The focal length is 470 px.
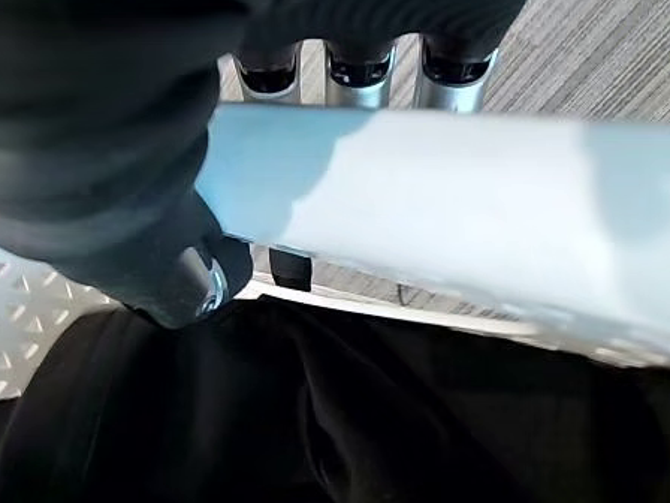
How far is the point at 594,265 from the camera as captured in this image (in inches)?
2.94

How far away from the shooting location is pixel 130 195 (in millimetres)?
60

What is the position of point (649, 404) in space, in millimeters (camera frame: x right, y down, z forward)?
(101, 50, 156)

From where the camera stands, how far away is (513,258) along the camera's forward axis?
80 mm

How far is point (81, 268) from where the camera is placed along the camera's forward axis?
0.233 ft

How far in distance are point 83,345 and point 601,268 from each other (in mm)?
179

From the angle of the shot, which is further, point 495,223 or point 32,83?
point 495,223

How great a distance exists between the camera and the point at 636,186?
2.78 inches

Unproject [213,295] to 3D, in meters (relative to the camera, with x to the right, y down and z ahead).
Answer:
(-0.027, 0.010, 0.102)

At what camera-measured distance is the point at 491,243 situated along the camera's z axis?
0.08 metres

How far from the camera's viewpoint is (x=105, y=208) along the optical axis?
2.33 inches

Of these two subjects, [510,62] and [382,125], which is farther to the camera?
[510,62]

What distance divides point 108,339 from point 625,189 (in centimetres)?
17.5

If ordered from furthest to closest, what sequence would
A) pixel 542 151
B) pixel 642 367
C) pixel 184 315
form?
pixel 642 367, pixel 184 315, pixel 542 151

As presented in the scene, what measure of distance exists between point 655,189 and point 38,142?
7.8cm

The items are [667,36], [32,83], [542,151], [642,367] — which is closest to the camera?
[32,83]

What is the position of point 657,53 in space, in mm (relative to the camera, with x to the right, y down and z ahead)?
(438, -268, 700)

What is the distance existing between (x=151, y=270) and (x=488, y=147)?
0.198ft

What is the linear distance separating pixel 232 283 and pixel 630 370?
136mm

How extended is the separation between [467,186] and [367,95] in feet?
0.16

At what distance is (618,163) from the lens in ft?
0.23

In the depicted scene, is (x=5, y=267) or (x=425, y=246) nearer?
(x=425, y=246)

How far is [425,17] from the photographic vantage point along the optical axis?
0.265 ft
